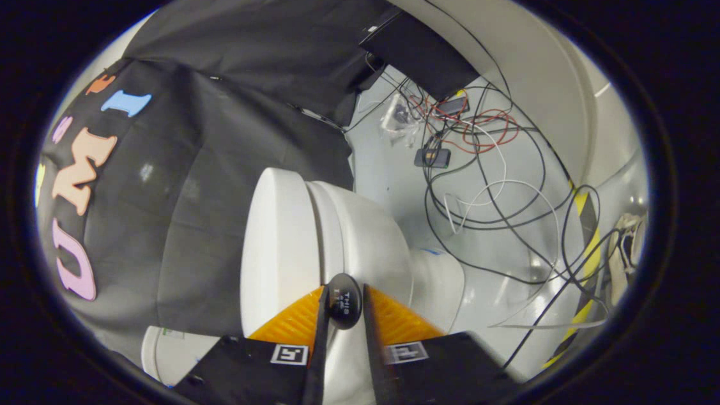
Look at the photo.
How far off is pixel (509, 296) from whoever took this picture? Reply in plain English.
=> It's about 34.4cm away.
Where along the depth axis is the pale grey shiny floor at (395, 181), counting from the camera? Reply in plain English.
=> Depth: 80.6cm.
What's the camera's distance to pixel (337, 55)? Reply in plain English.
=> It's about 81.5cm away.
Checking: how far is the creased black cloth wall at (222, 98) from my camera right now? Reply in plain English.
=> It's 69.1cm away.
In this picture, how far from the camera is pixel (441, 234)? Reply in plain English.
=> Depth: 57.2cm.
What is the depth value of pixel (459, 227)? Reply in plain English.
=> I'd estimate 52.8cm.
Is pixel (224, 184) less than 50cm away from where the picture was taken?
=> no
